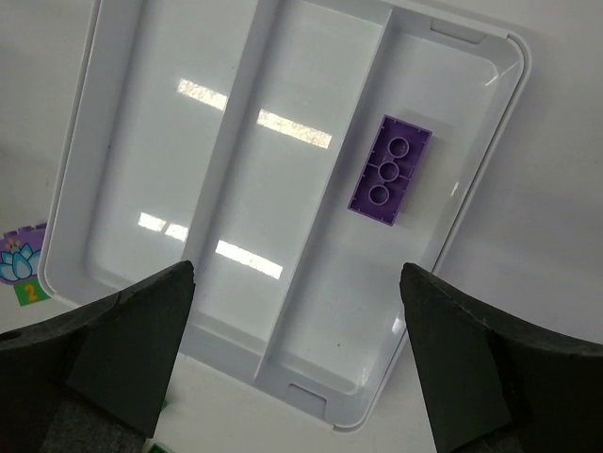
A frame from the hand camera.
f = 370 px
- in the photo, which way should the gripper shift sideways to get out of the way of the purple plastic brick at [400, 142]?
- Left
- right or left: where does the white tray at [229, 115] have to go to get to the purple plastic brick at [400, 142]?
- Right
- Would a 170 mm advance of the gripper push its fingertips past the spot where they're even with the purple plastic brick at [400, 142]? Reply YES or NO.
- YES
